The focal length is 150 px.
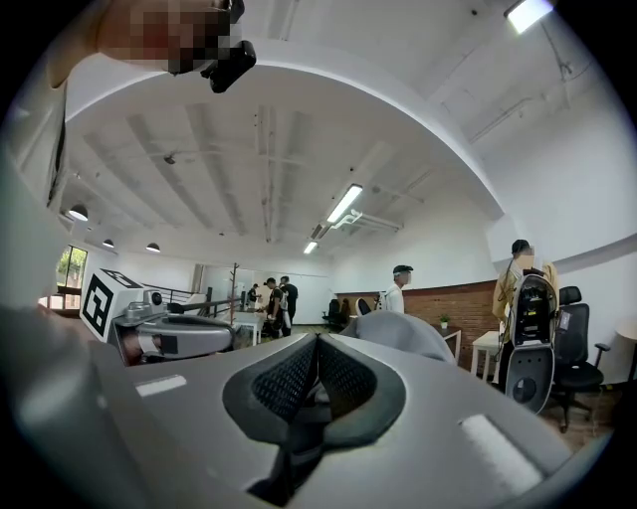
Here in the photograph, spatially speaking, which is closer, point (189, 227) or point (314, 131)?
point (314, 131)

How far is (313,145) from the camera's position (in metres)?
2.158

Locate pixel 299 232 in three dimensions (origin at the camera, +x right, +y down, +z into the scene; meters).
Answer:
(-0.690, -0.975, 5.618)

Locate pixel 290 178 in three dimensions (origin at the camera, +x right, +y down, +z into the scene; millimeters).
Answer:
(-575, -1686, 2948)

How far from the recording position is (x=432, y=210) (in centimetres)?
252.7

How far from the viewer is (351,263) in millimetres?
5730

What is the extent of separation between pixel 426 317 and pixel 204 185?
20.079 ft

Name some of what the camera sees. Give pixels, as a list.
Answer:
- garment (399,334)

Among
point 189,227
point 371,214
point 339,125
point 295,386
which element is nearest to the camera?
point 295,386

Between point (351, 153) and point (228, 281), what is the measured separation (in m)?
6.933

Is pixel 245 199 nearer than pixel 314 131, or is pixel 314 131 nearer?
pixel 314 131

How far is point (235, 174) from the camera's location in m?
2.898

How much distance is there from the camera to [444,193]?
224.0 centimetres

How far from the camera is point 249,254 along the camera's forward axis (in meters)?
6.432

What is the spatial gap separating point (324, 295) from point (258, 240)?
4049 millimetres

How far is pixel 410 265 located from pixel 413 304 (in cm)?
85.8

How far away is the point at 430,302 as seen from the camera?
2.468 metres

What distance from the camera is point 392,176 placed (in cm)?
246.9
